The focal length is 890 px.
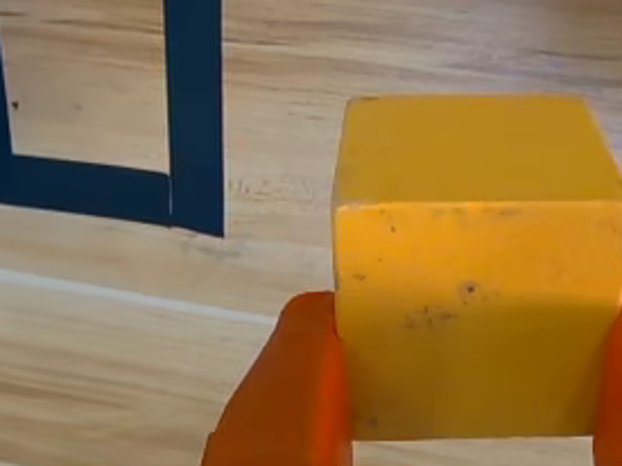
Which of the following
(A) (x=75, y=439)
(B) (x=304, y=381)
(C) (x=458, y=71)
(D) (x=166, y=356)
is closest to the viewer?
(B) (x=304, y=381)

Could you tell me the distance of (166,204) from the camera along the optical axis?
0.32 metres

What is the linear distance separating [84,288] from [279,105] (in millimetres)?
110

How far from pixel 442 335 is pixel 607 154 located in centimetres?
3.6

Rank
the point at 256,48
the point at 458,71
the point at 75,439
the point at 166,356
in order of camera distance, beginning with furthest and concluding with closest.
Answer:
1. the point at 75,439
2. the point at 166,356
3. the point at 256,48
4. the point at 458,71

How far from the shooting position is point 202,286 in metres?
0.33

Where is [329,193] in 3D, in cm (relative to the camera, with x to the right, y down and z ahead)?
(0.7, -1.3, 29.5)

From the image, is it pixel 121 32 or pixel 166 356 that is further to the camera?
pixel 166 356

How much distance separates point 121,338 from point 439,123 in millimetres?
234

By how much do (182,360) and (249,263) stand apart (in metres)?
0.05

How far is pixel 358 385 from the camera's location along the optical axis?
0.438 ft

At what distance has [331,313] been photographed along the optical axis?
135 mm

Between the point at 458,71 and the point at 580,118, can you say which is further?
the point at 458,71

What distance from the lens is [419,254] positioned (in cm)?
12.1

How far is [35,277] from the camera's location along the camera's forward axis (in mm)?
349

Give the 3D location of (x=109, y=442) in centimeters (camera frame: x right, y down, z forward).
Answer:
(-8.0, 8.4, 36.6)

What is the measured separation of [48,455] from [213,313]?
11.1cm

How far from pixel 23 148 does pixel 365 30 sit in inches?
5.30

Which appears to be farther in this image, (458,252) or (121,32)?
(121,32)

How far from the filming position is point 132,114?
1.017 feet

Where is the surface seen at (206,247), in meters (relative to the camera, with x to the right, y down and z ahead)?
(-0.035, 0.005, 0.318)

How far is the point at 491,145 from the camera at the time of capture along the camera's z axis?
13.0 centimetres

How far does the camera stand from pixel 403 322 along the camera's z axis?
0.13 m
